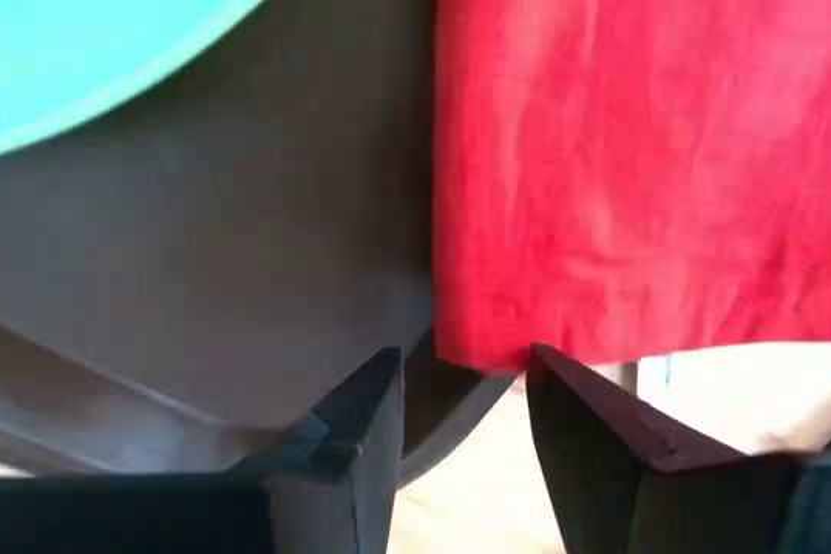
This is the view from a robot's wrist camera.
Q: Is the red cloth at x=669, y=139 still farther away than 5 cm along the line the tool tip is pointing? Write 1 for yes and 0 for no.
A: 0
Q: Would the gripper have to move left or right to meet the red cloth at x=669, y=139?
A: right
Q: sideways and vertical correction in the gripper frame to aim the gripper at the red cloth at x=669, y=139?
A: right by 5.4 cm / up by 4.5 cm
